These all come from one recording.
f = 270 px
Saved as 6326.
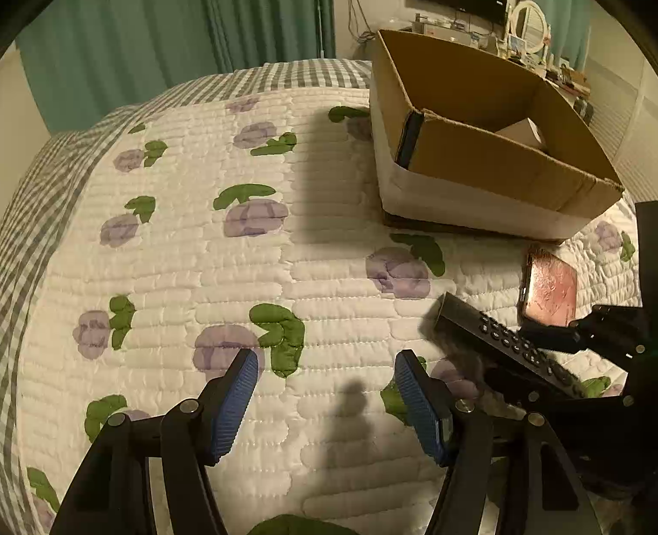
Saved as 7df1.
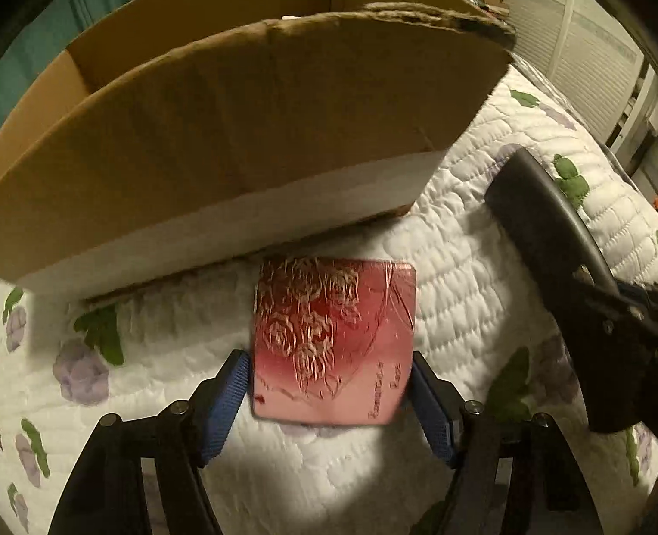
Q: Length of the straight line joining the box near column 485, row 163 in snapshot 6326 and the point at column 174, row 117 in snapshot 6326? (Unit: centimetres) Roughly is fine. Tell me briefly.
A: Looks like 35 centimetres.
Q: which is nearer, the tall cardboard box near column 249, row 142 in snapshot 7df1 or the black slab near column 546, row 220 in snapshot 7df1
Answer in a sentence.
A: It looks like the tall cardboard box is nearer.
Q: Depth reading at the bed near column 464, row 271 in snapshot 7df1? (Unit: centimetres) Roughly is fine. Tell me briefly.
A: Estimated at 11 centimetres.
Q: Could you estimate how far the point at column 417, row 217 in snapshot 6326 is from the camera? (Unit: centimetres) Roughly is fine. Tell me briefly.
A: About 18 centimetres from the camera.
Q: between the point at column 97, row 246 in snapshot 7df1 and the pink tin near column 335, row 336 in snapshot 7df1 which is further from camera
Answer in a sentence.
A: The farther one is the pink tin near column 335, row 336 in snapshot 7df1.
